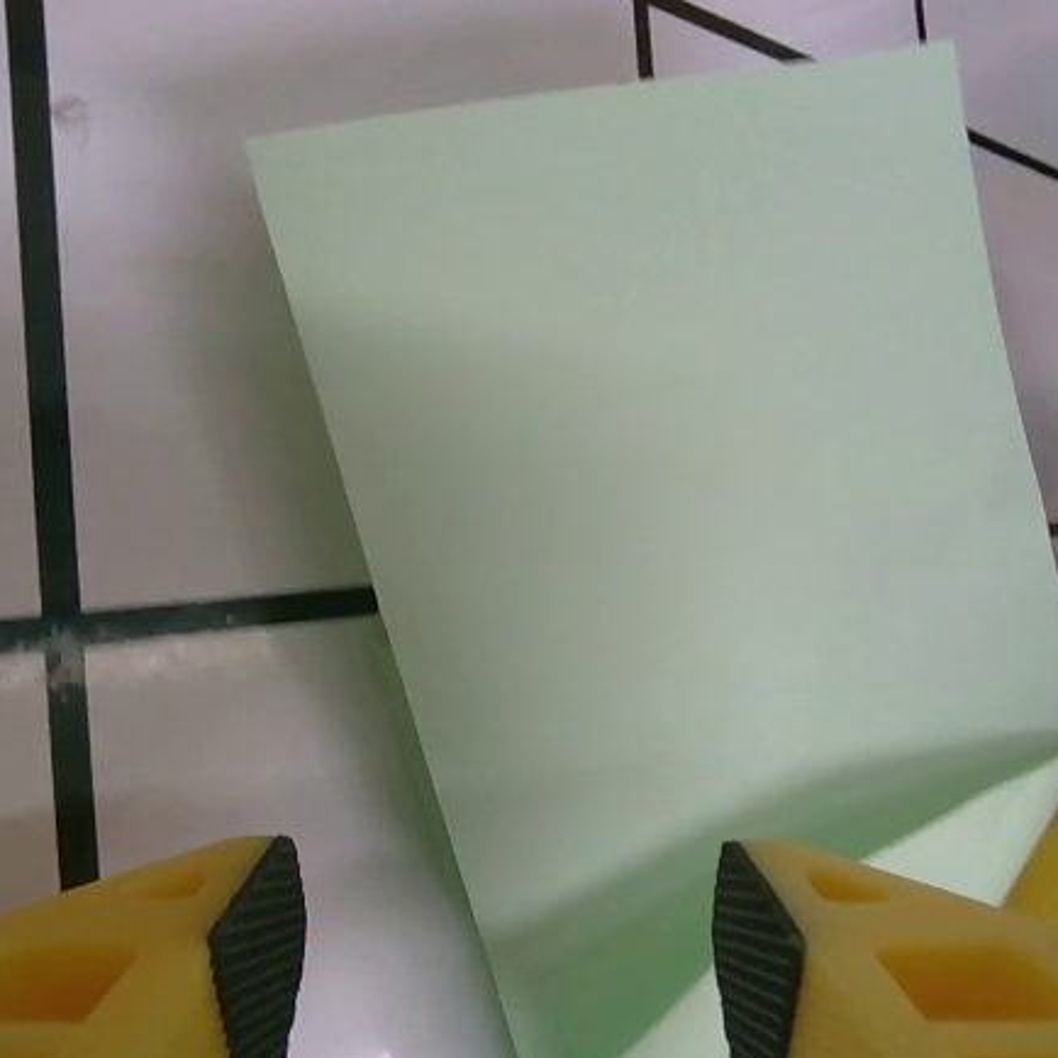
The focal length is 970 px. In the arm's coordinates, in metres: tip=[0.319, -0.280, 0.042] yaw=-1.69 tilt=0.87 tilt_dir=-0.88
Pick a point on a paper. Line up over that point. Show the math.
Paper: at (654, 344)
Going straight down, the gripper lands at: (336, 833)
Offset right in the picture ≈ 0.035 m
Offset up in the picture ≈ 0.065 m
Picture right, in the arm's axes = (cos(yaw), sin(yaw)) = (cos(-1.69), sin(-1.69)) = (-0.119, -0.993)
Picture up, in the arm's axes = (-sin(yaw), cos(yaw)) = (0.993, -0.119)
Move = offset right × picture right + offset up × picture up = 0.035 × (-0.119, -0.993) + 0.065 × (0.993, -0.119) = (0.060, -0.042) m
New position = tip + move = (0.319, -0.280) + (0.060, -0.042) = (0.379, -0.322) m
Distance to move = √(0.060² + (-0.042)²) = 0.073 m
Already lined up (within 0.02 m)? 0.073 ≥ 0.02, so no
